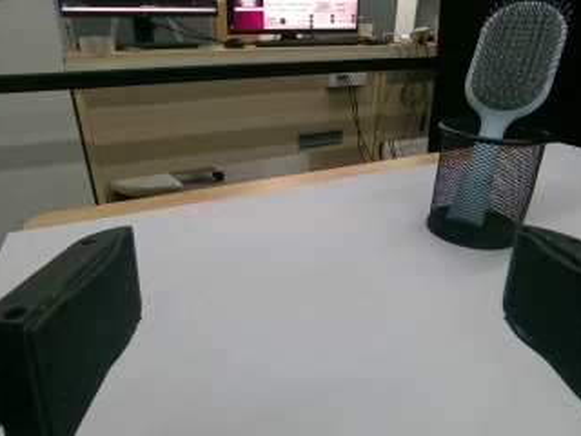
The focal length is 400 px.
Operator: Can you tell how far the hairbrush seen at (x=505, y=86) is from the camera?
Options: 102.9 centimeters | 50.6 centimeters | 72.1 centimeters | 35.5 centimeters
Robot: 35.5 centimeters
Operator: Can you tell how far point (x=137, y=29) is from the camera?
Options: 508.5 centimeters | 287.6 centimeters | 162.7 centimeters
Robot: 162.7 centimeters
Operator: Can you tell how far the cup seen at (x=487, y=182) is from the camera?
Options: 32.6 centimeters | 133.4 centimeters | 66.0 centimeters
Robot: 32.6 centimeters
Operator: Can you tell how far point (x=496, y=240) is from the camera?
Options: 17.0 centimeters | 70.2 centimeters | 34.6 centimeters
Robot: 34.6 centimeters
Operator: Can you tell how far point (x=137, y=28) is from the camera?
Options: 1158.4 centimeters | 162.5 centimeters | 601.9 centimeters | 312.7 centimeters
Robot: 162.5 centimeters
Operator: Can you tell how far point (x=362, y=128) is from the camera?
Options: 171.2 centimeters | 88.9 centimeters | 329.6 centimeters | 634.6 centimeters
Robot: 171.2 centimeters
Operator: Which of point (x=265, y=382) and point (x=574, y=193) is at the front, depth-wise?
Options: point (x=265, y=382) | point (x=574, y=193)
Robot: point (x=265, y=382)
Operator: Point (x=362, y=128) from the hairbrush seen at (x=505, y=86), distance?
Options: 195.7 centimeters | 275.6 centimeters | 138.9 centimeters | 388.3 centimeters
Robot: 138.9 centimeters
